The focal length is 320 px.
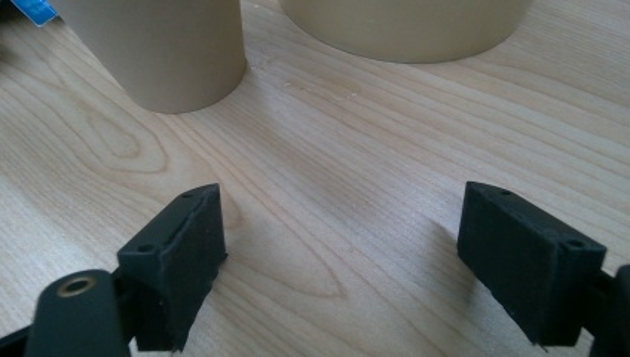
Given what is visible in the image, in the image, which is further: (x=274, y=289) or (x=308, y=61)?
(x=308, y=61)

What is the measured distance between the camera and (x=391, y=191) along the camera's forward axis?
0.114 meters

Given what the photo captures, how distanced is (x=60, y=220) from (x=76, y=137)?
0.116 feet

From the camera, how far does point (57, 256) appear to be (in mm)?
102

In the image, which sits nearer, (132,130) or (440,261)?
(440,261)

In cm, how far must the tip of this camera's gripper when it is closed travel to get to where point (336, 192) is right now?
0.2

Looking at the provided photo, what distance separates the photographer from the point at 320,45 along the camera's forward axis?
151 mm

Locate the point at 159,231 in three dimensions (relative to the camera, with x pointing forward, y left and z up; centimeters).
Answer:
(6.2, 3.0, -1.0)

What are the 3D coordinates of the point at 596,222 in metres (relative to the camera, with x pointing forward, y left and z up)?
(0.108, -0.095, -0.015)

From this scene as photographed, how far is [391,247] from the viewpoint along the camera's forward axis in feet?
0.340

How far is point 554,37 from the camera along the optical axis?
0.154m

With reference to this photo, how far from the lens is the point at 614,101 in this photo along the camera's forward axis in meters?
0.134

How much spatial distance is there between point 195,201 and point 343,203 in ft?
0.174

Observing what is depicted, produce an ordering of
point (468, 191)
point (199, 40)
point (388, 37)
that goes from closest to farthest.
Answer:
point (468, 191)
point (199, 40)
point (388, 37)

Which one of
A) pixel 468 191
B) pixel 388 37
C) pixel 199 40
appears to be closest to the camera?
pixel 468 191

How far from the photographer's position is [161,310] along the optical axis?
58mm

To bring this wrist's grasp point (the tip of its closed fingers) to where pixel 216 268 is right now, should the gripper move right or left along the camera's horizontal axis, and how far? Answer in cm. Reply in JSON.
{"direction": "left", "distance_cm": 3.4}

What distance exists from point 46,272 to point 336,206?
93 millimetres

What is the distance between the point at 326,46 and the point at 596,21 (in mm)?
136

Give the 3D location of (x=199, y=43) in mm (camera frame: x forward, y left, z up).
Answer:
(108, 38, 45)

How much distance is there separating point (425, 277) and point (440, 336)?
0.055ft

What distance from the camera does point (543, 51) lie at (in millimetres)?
149

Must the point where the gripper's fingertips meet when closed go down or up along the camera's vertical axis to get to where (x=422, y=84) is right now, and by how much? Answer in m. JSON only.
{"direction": "up", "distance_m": 0.047}

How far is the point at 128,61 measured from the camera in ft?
0.345

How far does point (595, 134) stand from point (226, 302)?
14.9 centimetres

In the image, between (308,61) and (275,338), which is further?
(308,61)

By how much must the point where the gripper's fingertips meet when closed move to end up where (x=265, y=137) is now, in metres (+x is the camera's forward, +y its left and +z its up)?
(0.012, 0.028, 0.022)
